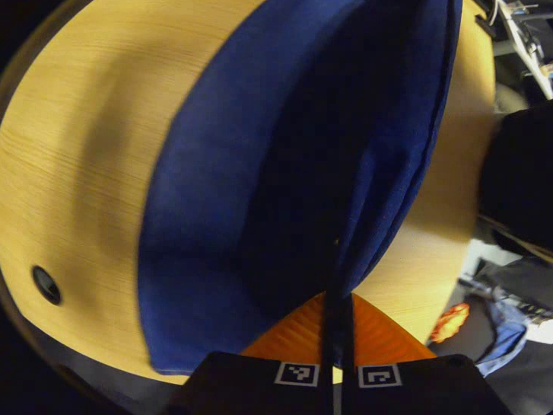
Prompt: What is the distance between the point at <176, 87> and the point at <171, 297>, measured point to point?
[a] 43.1 cm
[b] 30.3 cm
[c] 15.0 cm
[d] 21.3 cm
Response: [d] 21.3 cm

Prompt: please estimate depth for the point at <306, 334>
[a] 15.0 cm
[b] 3.9 cm
[c] 6.1 cm
[d] 9.6 cm
Response: [d] 9.6 cm

Prompt: Taking the point at <254, 162> as the reference, how far behind it is the point at <468, 235> in depth?
[a] 26.9 cm
[b] 12.3 cm
Response: [b] 12.3 cm

Prompt: Of the point at <176, 87> and the point at <233, 310>, which has the smaller depth?
[a] the point at <233, 310>
[b] the point at <176, 87>
Response: [b] the point at <176, 87>

Prompt: Estimate how far the point at <306, 334> lies from the point at <233, 310> in the physical scene.
[a] 14.8 cm
[b] 24.2 cm
Response: [a] 14.8 cm

Prompt: Give the depth of the point at <171, 297> relative to the camera.
[a] 41.0 cm
[b] 20.7 cm
[c] 29.2 cm
[d] 14.7 cm
Response: [b] 20.7 cm

